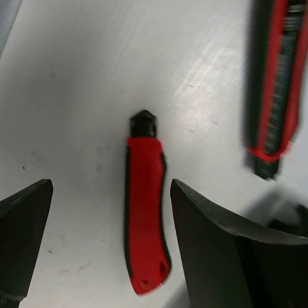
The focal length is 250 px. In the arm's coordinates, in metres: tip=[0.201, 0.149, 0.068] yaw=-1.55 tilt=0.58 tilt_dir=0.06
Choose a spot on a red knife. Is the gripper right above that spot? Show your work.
Red knife: pixel (144, 215)
Where the gripper would land: (114, 155)
Offset right in the picture ≈ 0.024 m
Offset up in the picture ≈ -0.044 m
Picture right, in the arm's axes = (cos(yaw), sin(yaw)) = (cos(-1.55), sin(-1.55)) = (0.021, -1.000)
Picture up, in the arm's axes = (-sin(yaw), cos(yaw)) = (1.000, 0.021)
Move = offset right × picture right + offset up × picture up = 0.024 × (0.021, -1.000) + (-0.044) × (1.000, 0.021) = (-0.043, -0.025) m
New position = tip + move = (0.201, 0.149) + (-0.043, -0.025) = (0.158, 0.124) m
Distance to move = √((-0.043)² + (-0.025)²) = 0.050 m
Lined up (within 0.02 m)? 0.050 ≥ 0.02, so no
